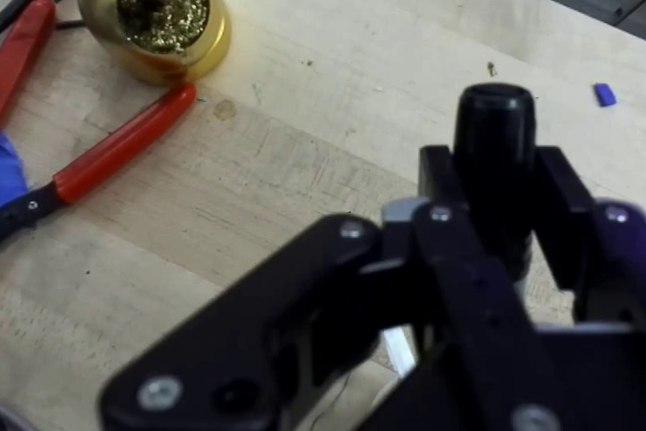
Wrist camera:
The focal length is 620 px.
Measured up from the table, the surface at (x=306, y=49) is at 0.00 meters.
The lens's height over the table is 0.34 meters.
